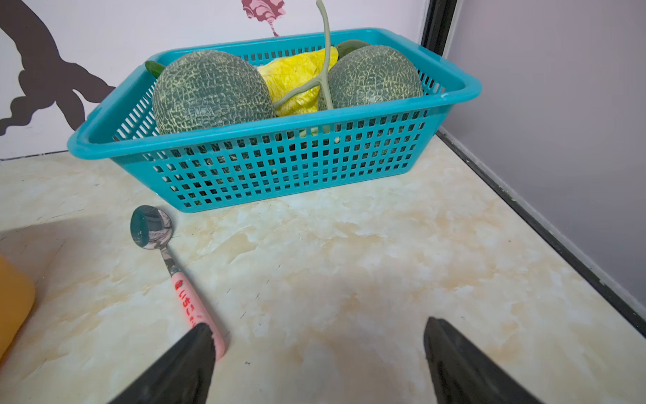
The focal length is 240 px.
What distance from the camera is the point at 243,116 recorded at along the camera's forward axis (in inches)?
8.01

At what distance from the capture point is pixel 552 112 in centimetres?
28.0

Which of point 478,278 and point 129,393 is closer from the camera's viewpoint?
point 129,393

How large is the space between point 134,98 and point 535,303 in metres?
0.421

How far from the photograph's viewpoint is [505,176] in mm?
351

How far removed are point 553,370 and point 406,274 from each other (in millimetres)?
106

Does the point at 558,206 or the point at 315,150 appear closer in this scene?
the point at 315,150

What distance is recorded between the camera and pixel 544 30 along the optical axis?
27.6 centimetres

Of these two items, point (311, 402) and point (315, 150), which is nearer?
point (311, 402)

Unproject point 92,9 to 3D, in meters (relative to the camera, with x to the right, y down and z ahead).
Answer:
(-0.319, -0.248, 0.323)

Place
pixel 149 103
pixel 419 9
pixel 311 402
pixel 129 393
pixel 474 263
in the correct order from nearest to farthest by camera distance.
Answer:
pixel 129 393 → pixel 311 402 → pixel 474 263 → pixel 149 103 → pixel 419 9

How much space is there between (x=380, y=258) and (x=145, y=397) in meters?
0.191

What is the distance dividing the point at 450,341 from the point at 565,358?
0.157 m

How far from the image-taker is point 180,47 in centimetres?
37.1

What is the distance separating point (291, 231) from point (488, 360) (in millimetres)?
199

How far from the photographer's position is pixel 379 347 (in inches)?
6.93

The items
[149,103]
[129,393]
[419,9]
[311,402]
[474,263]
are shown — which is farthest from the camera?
[419,9]

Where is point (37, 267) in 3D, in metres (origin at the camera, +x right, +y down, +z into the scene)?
(-0.280, 0.060, 0.232)

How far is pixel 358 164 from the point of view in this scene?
0.861ft

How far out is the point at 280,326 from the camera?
0.619 feet

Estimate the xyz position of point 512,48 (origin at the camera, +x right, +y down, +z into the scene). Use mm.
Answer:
(251, -190, 315)

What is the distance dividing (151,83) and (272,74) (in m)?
0.150

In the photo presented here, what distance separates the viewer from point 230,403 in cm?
15.7
